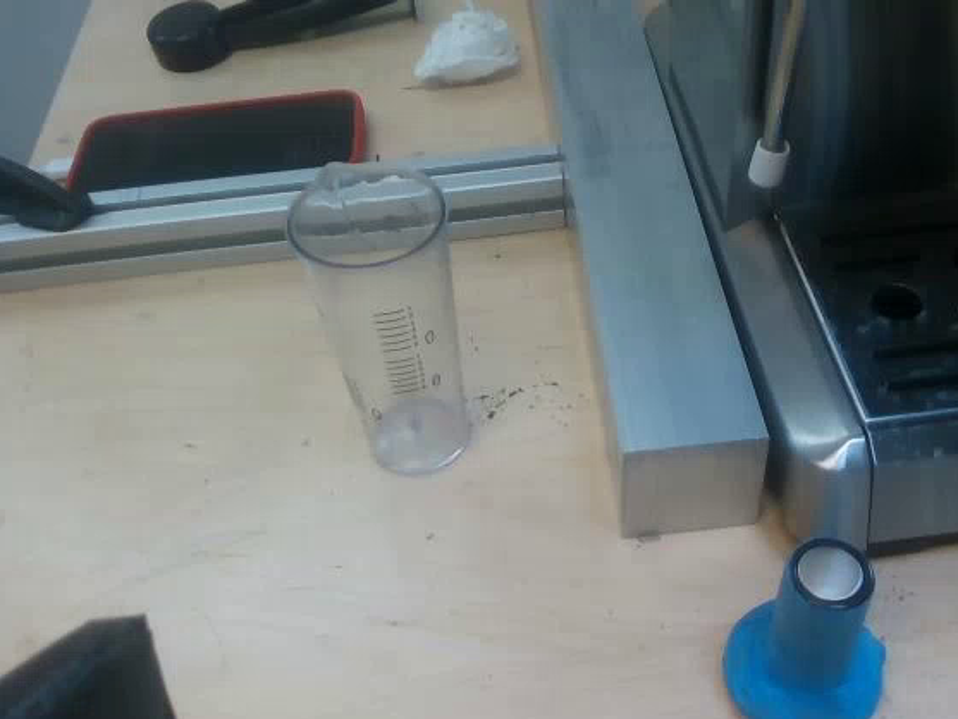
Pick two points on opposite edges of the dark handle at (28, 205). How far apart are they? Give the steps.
Actual size ≈ 2.4 cm
Edge pixels: (22, 224), (40, 176)
Size in pixels = sqrt((40 - 22)^2 + (224 - 176)^2) = 51 px
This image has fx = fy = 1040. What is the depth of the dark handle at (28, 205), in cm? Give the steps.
Depth = focal length * actual size / size in pixels = 1040 * 2.4 / 51 = 48.9 cm
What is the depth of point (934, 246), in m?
0.402
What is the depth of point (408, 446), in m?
0.399
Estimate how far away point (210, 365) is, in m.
0.461
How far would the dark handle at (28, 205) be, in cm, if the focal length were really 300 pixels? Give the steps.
Depth = focal length * actual size / size in pixels = 300 * 2.4 / 51 = 14.1 cm
